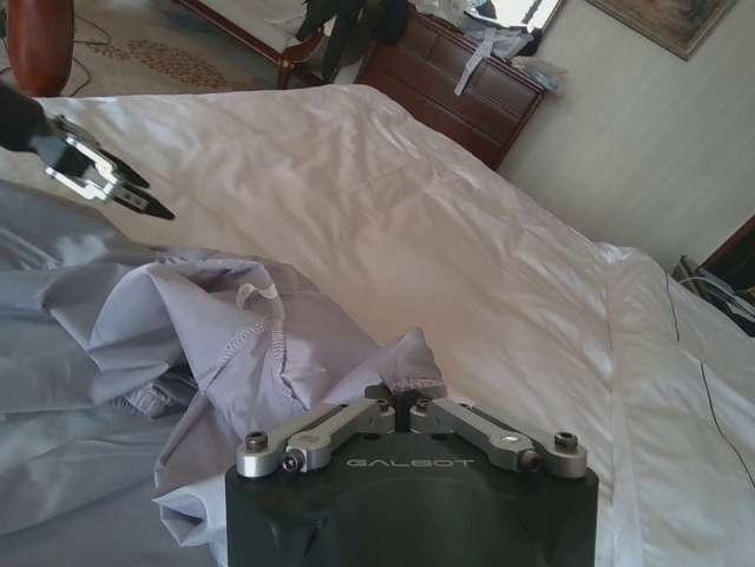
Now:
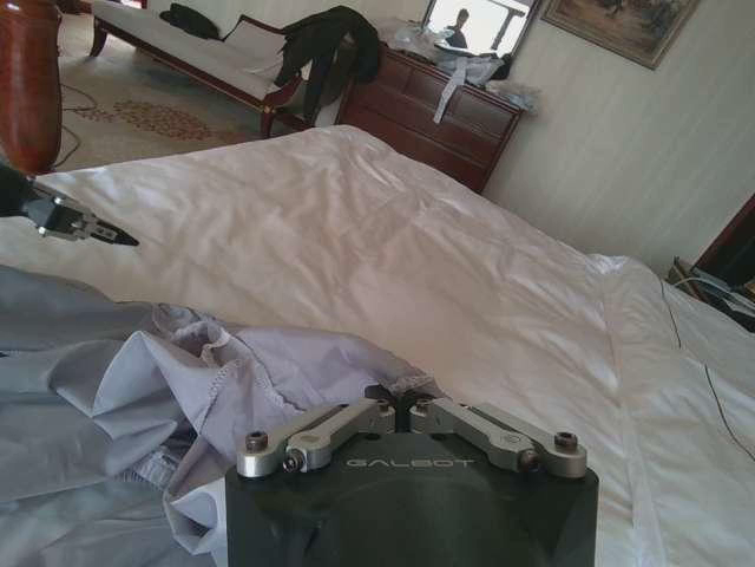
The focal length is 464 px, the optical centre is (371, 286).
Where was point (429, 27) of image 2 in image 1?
out of view
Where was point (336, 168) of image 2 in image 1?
[352, 127]
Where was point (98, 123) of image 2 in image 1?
[111, 59]
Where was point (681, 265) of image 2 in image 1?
[687, 264]
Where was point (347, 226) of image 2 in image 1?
[357, 185]
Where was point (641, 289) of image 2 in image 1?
[646, 281]
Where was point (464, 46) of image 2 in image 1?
[493, 17]
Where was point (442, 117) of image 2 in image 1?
[464, 89]
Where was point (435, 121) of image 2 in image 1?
[456, 92]
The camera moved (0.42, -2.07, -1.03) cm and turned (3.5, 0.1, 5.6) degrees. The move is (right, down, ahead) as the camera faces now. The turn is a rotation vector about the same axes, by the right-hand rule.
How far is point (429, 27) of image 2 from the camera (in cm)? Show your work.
In image 1: out of view, so can't triangulate
Depth by eye: about 326.3 cm
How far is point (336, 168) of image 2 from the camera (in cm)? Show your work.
In image 1: (352, 127)
Lens distortion: small
Corrected for the turn = (352, 127) rotated by (-3.5, -0.1, -5.6) degrees = (338, 161)
Disparity in y = 161 - 168 = -7 px, too small to triangulate
Depth by eye: about 134.2 cm
